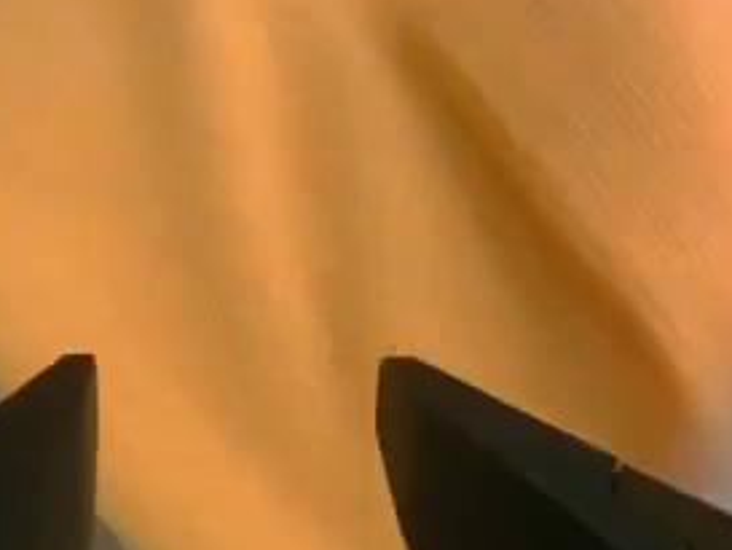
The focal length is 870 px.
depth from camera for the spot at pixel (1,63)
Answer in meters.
About 0.185 meters.
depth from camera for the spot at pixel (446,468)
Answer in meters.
About 0.092 meters.
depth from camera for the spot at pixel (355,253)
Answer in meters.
About 0.181 meters.
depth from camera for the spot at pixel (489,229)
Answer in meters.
About 0.182 meters.
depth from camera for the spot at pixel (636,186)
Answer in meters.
About 0.184 meters.
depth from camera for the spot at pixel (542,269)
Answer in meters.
About 0.181 meters.
